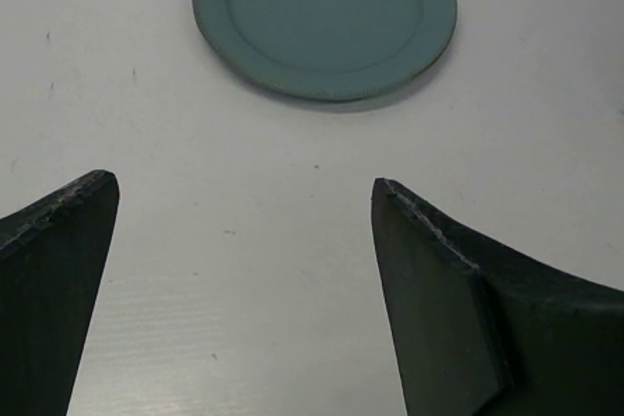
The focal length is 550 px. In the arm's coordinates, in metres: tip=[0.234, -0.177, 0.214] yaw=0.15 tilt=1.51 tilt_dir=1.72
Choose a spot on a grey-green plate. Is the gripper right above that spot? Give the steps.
Grey-green plate: pixel (325, 10)
Where the gripper would land: (234, 364)
Offset right in the picture ≈ 0.065 m
Offset up in the picture ≈ 0.277 m
Picture right, in the arm's axes = (cos(yaw), sin(yaw)) = (cos(0.15), sin(0.15)) = (0.989, 0.149)
Picture up, in the arm's axes = (-sin(yaw), cos(yaw)) = (-0.149, 0.989)
Move = offset right × picture right + offset up × picture up = 0.065 × (0.989, 0.149) + 0.277 × (-0.149, 0.989) = (0.023, 0.284) m
New position = tip + move = (0.234, -0.177) + (0.023, 0.284) = (0.257, 0.107) m
Length of the move = √(0.023² + 0.284²) = 0.285 m
Lined up (within 0.02 m)? 0.285 ≥ 0.02, so no
